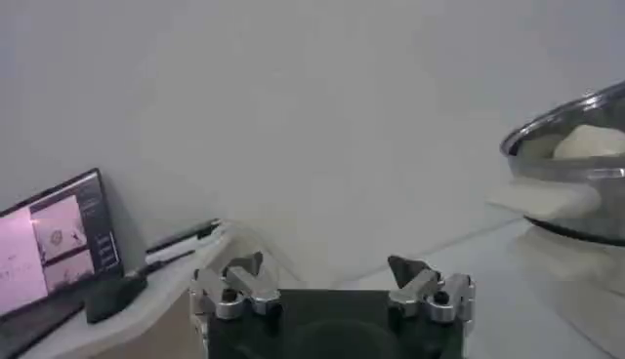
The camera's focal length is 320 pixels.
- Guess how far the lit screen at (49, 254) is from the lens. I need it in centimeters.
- Depth: 74.1 cm.
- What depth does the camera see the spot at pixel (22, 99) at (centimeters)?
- That's 74.7 cm.
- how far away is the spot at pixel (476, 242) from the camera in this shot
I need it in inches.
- Around 25.0 in.
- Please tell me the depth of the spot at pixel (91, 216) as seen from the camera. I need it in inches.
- That's 28.7 in.
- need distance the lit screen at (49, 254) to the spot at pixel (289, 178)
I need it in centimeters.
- The distance is about 59.0 cm.
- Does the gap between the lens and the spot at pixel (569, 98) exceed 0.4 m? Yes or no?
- Yes
